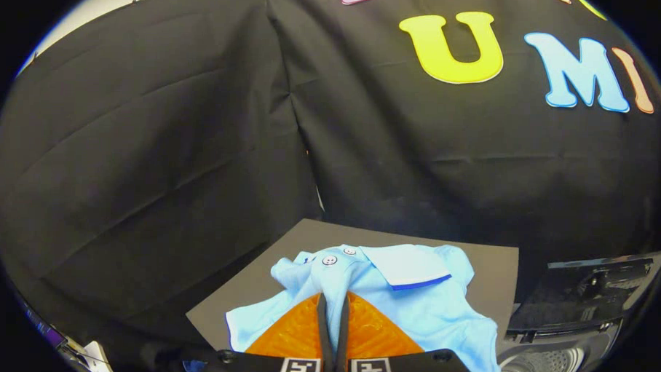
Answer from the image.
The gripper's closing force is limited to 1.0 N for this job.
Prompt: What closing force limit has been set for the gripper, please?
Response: 1.0 N

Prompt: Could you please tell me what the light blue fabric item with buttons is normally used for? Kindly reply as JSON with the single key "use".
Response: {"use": "wearing as clothing on the upper body"}

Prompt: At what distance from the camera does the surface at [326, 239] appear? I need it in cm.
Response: About 37.9 centimeters.

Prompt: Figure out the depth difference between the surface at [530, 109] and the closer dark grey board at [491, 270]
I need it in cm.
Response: About 30.3 centimeters.

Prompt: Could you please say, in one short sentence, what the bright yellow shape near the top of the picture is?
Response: It is a cut-out letter U.

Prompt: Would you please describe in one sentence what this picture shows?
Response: A gripper with orange fingers is positioned over a light blue shirt lying on a dark grey surface, with a black cloth decorated with colourful letters behind it.

